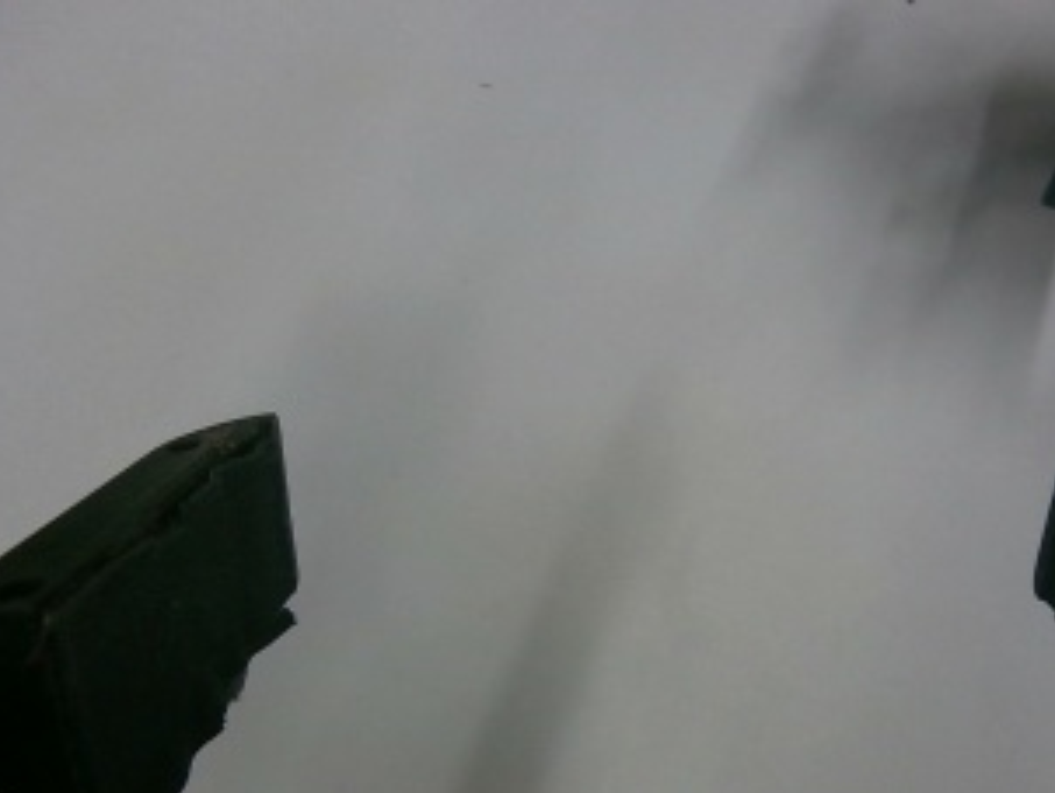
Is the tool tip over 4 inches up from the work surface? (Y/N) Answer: Y
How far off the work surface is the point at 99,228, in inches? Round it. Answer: roughly 0 inches
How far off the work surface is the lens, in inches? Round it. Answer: roughly 9 inches
